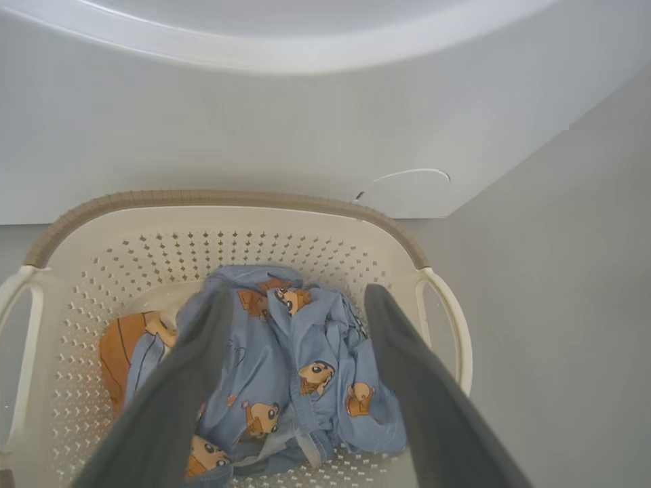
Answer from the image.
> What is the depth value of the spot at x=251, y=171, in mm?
274 millimetres
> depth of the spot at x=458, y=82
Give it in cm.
22 centimetres
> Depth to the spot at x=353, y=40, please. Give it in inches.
7 inches
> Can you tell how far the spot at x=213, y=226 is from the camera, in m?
0.27 metres
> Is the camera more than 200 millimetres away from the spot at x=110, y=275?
yes
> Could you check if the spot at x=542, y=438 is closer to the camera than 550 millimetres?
yes
